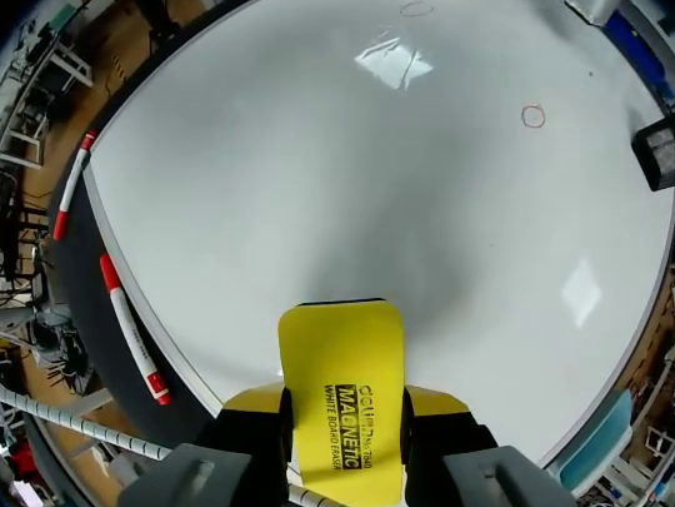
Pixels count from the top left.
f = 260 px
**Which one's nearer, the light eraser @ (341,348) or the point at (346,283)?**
the light eraser @ (341,348)

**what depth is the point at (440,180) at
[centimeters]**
16.0 cm

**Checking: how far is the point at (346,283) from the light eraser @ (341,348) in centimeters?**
7.4 cm

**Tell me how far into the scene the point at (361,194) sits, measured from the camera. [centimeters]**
16.3 cm

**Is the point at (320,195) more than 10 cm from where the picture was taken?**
yes

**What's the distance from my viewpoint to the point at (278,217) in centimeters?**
16.6 cm

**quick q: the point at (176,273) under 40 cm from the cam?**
yes

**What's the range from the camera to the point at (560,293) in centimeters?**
14.7 cm

